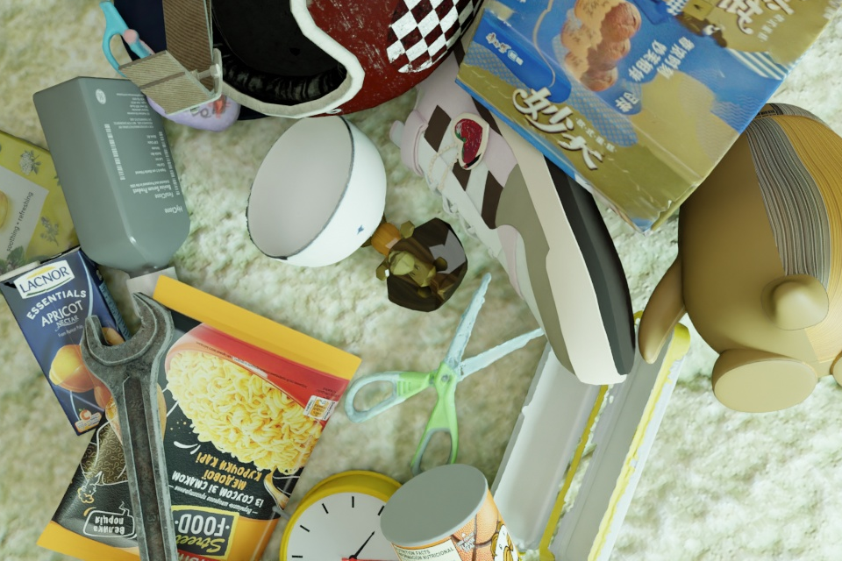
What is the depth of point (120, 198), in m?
0.573
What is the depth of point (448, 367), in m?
0.592
